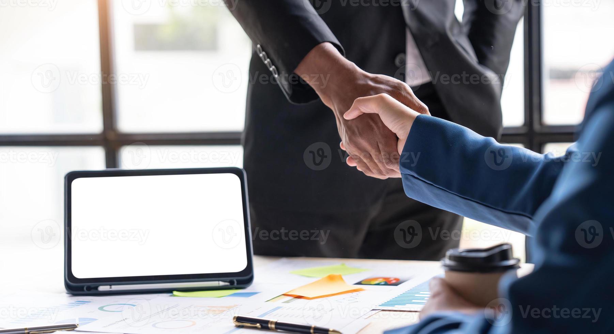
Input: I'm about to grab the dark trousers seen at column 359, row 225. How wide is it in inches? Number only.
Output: 14.2
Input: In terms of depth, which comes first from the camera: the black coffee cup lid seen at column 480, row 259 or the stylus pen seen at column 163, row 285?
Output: black coffee cup lid
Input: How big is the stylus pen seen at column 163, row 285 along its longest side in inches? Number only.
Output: 7.3
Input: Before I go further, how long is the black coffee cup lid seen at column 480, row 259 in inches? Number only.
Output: 3.2
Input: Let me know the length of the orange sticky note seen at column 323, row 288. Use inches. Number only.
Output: 4.3
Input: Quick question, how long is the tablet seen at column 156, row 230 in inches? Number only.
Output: 10.3
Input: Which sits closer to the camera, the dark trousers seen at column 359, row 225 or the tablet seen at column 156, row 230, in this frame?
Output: tablet
